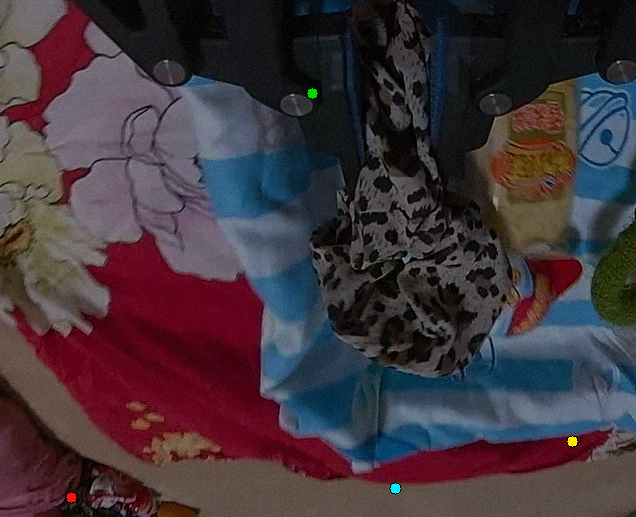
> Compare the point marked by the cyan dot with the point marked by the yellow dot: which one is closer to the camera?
the point marked by the yellow dot
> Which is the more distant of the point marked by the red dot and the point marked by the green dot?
the point marked by the red dot
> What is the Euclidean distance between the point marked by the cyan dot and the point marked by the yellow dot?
21.4 cm
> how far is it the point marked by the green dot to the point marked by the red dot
58.1 cm
